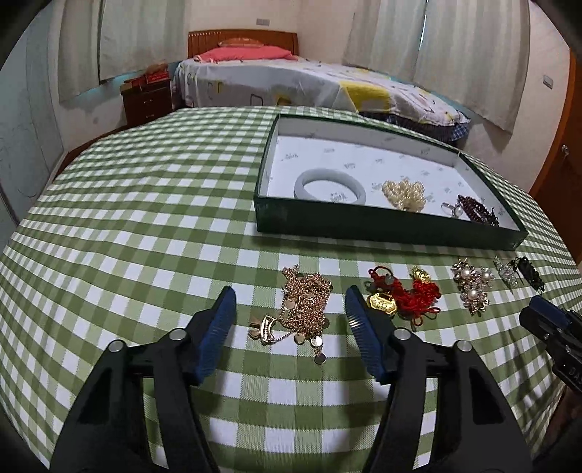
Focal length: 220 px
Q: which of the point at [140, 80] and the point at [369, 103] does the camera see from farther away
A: That would be the point at [140, 80].
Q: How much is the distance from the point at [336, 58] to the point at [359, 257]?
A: About 255.6 cm apart.
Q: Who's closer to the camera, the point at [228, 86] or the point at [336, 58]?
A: The point at [228, 86] is nearer.
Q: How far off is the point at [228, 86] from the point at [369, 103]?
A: That's roughly 72.0 cm.
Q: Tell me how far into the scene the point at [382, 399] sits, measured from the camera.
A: I'd estimate 9.2 cm.
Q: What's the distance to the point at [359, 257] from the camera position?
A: Maybe 16.4 cm.
